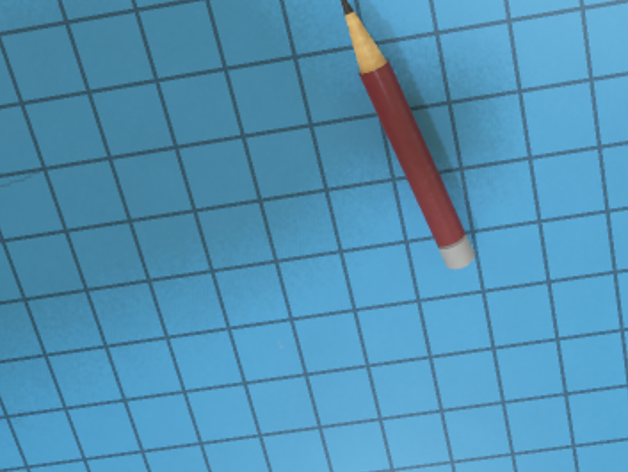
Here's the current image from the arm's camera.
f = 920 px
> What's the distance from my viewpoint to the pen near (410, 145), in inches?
10.0
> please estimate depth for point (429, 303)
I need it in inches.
11.2
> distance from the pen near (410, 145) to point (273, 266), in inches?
2.4
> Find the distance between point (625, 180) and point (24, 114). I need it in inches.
6.9
